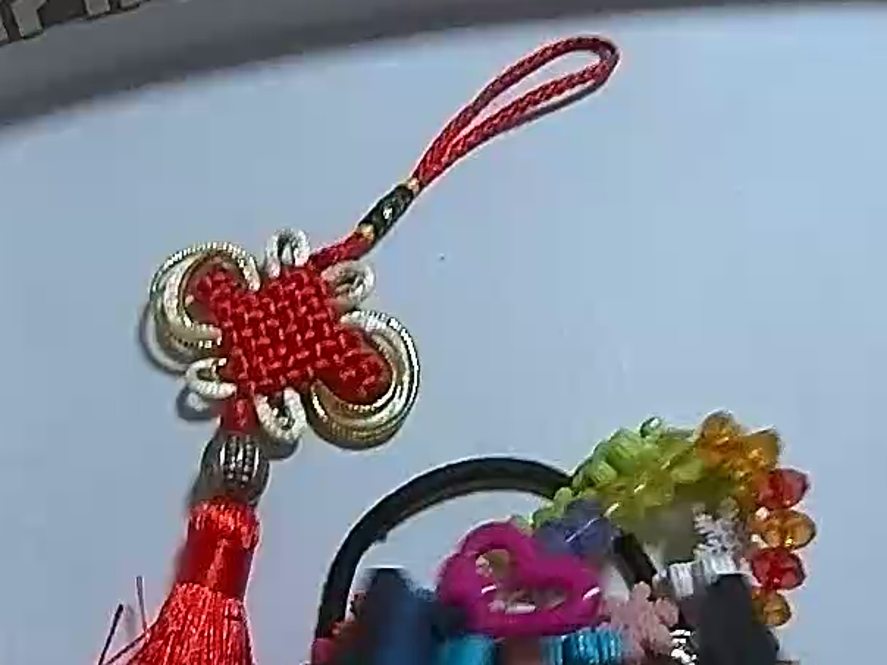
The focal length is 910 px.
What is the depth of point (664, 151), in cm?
19.0
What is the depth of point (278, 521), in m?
0.143
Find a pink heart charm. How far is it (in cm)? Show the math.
Pixel: (519, 595)
Endpoints: (452, 555), (583, 627)
Apparent span = √((583 - 452)² + (627 - 555)²) = 149 px
True span ≈ 2.3 cm
Depth = focal length · true span / apparent span = 910 · 2.3 / 149 = 14.0 cm
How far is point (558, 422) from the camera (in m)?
0.160
